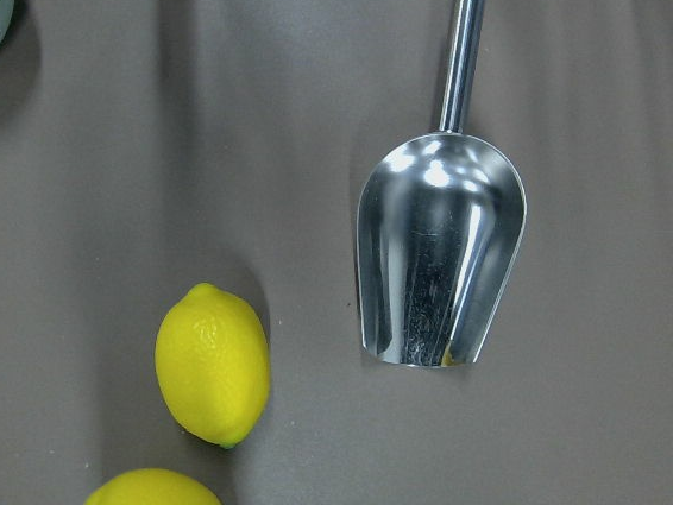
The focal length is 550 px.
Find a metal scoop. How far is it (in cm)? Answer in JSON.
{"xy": [441, 204], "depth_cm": 32.4}
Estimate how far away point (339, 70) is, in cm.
36.1
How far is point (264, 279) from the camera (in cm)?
35.6
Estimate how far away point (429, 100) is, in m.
0.360
